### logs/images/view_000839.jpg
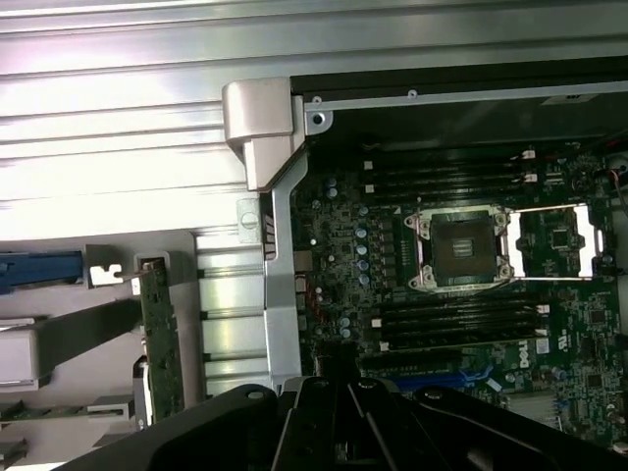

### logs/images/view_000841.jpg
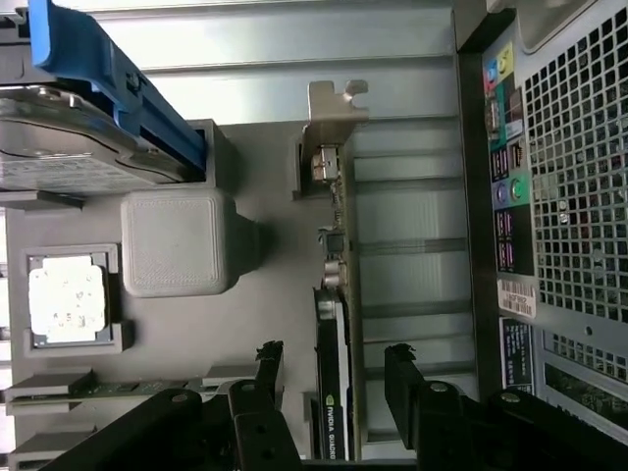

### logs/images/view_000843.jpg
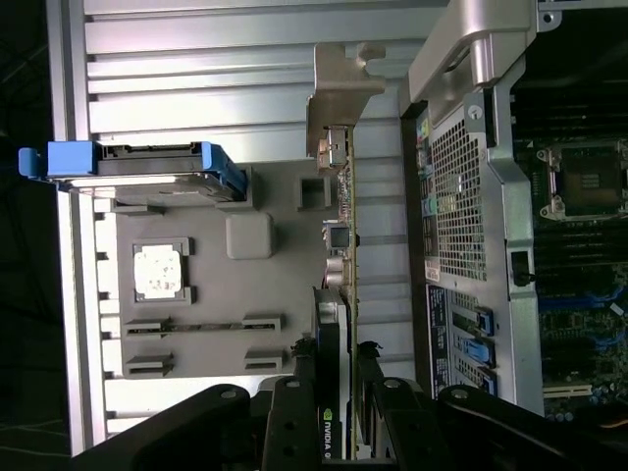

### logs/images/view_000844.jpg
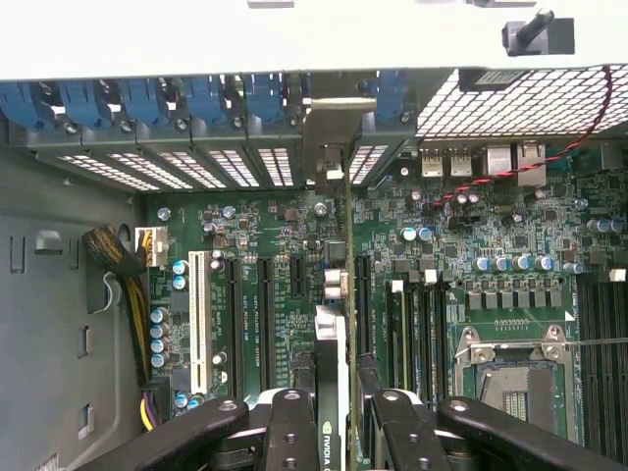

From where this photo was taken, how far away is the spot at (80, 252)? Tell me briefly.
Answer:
That's 18.8 cm.
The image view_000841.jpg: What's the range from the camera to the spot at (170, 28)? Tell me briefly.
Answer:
I'd say 24.7 cm.
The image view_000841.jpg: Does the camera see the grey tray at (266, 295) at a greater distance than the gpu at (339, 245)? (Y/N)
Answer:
Y
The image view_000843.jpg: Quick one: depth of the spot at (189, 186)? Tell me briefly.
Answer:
About 24.8 cm.
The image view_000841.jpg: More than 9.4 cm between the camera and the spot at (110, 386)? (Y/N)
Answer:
Y
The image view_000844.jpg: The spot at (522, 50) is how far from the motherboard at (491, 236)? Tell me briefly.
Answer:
Just about 16.7 cm.
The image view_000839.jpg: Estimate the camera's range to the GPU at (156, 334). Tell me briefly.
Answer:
29.5 cm, roughly.
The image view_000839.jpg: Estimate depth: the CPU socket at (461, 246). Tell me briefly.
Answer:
Approximately 34.6 cm.
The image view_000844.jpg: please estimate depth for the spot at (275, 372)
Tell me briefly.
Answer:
Estimated at 24.5 cm.
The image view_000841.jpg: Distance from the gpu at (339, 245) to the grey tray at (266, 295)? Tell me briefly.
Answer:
Looks like 8.8 cm.
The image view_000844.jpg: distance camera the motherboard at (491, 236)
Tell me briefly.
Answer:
Somewhere near 25.0 cm.
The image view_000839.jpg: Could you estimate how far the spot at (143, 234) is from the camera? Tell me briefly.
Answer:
Somewhere near 36.1 cm.
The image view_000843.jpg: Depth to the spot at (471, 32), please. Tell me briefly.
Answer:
That's 22.4 cm.
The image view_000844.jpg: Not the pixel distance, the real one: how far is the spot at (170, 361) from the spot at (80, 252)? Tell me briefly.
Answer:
Best guess: 9.2 cm.
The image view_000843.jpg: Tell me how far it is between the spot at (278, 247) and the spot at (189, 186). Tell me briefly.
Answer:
That's roughly 14.7 cm.
